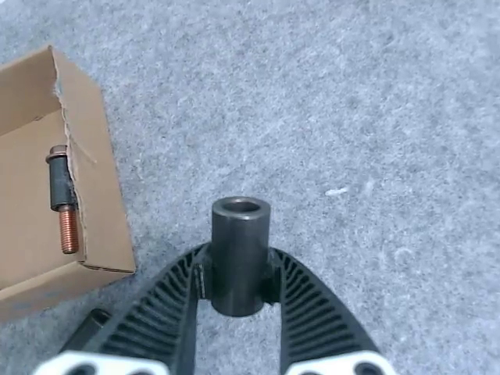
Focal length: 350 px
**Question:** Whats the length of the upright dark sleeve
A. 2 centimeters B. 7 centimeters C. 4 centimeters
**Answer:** C

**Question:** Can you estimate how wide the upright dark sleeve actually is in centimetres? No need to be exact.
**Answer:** 2 centimeters

